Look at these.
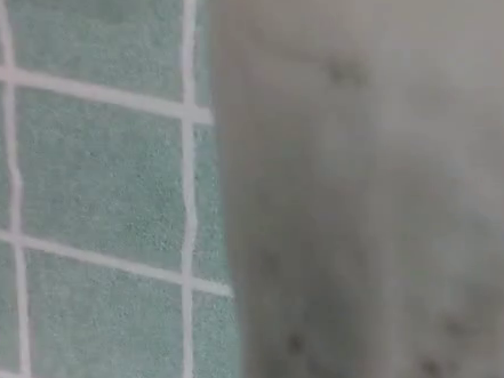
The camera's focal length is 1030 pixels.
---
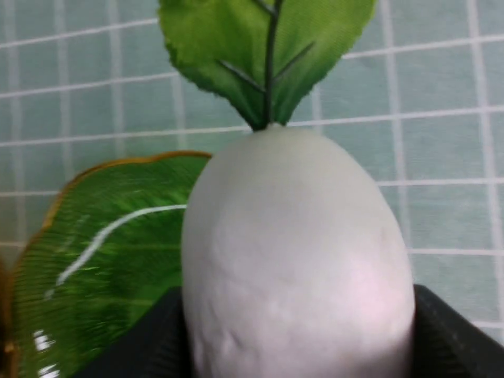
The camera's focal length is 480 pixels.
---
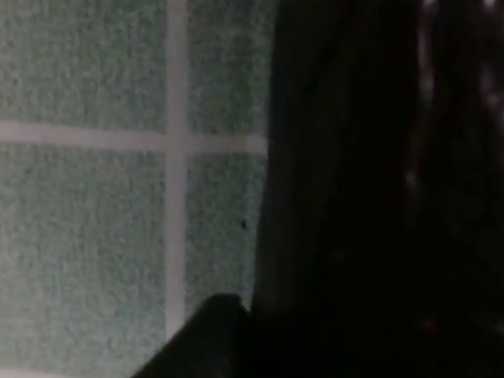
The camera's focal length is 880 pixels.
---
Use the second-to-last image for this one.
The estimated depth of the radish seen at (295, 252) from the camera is 85 millimetres.
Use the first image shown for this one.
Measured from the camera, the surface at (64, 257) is 263 millimetres away.
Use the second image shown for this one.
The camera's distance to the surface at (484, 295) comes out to 248 millimetres.
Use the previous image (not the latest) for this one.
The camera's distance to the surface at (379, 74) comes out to 273 millimetres.
